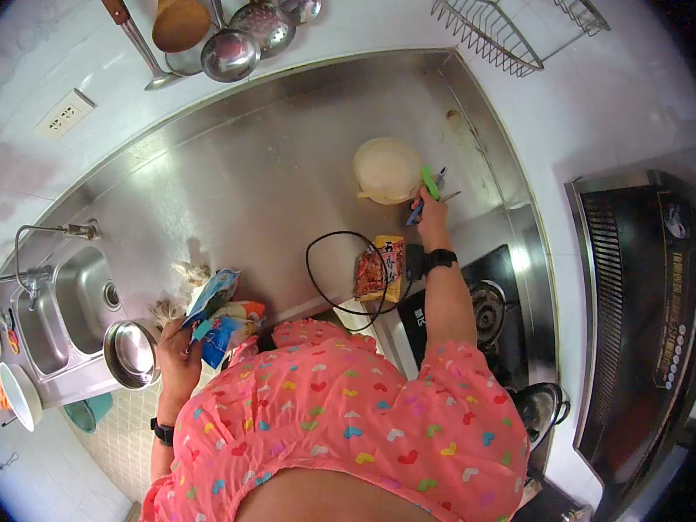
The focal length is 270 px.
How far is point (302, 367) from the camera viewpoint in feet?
0.89

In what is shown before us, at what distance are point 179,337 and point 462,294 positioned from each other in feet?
1.52

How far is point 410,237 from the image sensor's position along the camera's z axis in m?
0.67

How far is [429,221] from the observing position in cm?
52.9

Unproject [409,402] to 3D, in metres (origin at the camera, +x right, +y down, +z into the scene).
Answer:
(0.060, 0.133, 0.222)

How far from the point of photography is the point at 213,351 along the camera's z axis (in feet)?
1.17

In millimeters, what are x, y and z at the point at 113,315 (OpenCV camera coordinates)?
(-734, 176, 584)

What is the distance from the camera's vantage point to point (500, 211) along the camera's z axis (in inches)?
27.38

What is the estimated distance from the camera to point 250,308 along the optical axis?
461mm

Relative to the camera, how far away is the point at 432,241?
51.6 centimetres

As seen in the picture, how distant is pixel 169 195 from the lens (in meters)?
0.51

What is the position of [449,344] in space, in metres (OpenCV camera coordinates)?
(0.144, 0.117, 0.346)

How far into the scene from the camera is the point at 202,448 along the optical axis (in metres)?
0.18

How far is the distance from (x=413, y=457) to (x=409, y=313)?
53.4 centimetres

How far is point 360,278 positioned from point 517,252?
51.2 centimetres

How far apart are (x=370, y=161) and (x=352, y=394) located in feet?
1.66
